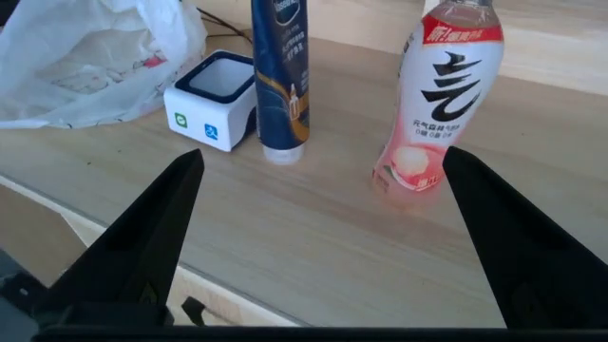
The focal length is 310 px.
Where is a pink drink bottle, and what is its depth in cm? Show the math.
Pixel: (439, 104)
Endpoints: (399, 86), (479, 106)
Apparent size = sqrt((479 - 399)^2 + (106 - 86)^2) = 82 px
Actual size: about 5.5 cm
Depth = focal length * actual size / apparent size = 310 * 5.5 / 82 = 20.8 cm
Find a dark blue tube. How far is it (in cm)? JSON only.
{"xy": [283, 81], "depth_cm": 27.4}
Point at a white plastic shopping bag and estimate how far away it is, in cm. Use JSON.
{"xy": [90, 57], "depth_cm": 54.3}
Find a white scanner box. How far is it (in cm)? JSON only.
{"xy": [213, 115], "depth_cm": 34.0}
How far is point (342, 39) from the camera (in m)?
0.59
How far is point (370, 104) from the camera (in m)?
0.45
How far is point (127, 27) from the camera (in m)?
0.57
